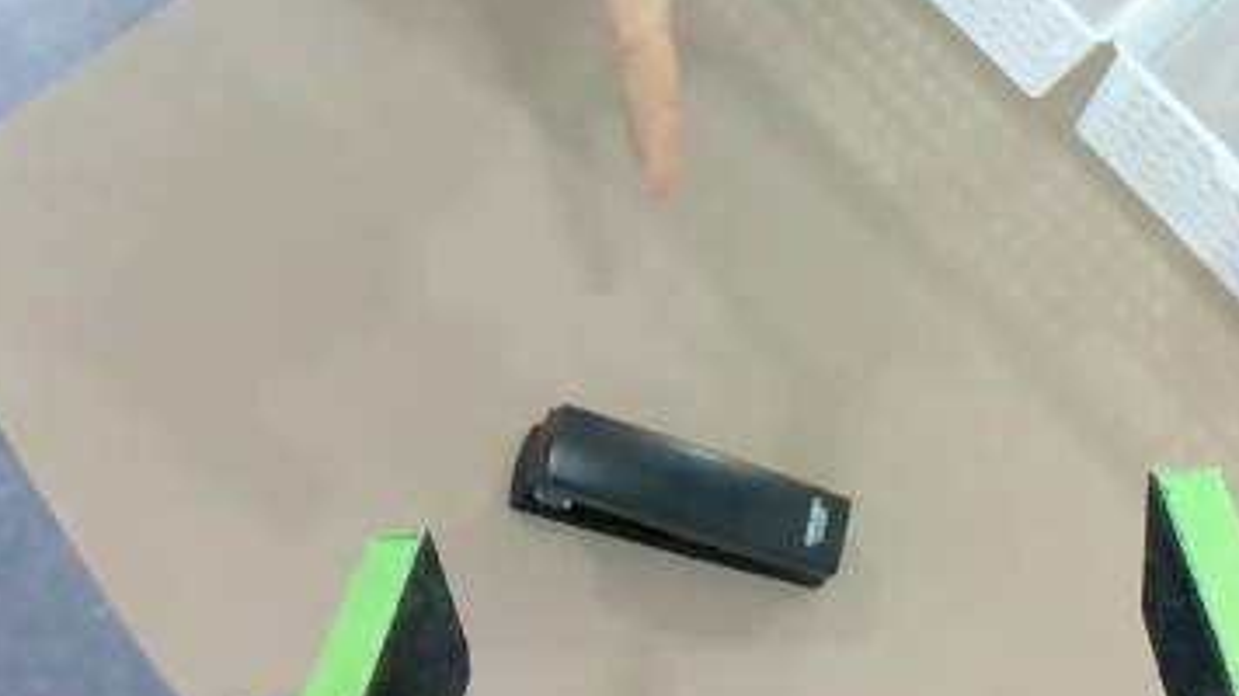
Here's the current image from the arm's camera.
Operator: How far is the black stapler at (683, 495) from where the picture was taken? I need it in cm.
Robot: 41
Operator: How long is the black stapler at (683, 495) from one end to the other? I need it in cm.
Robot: 12
